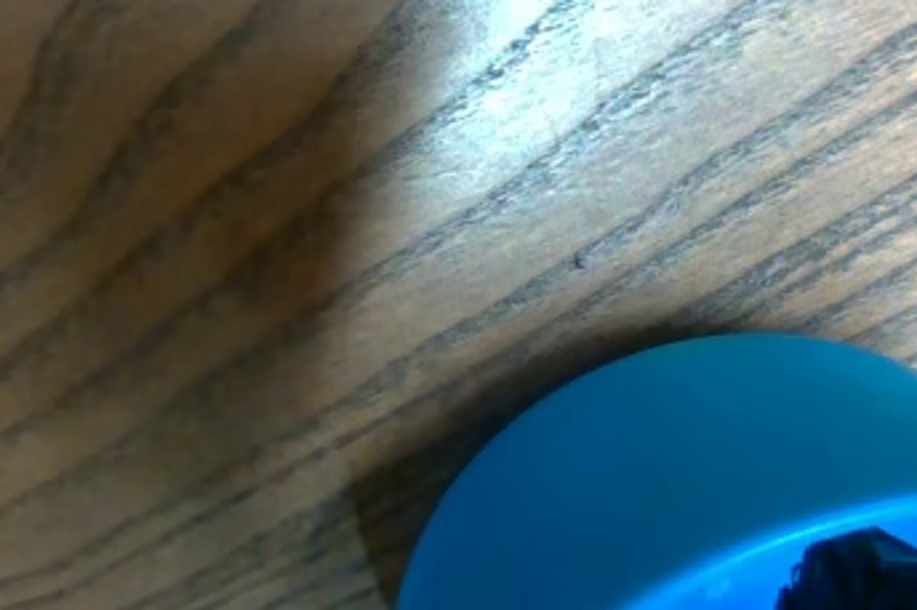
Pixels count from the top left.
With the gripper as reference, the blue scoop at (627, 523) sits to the right.
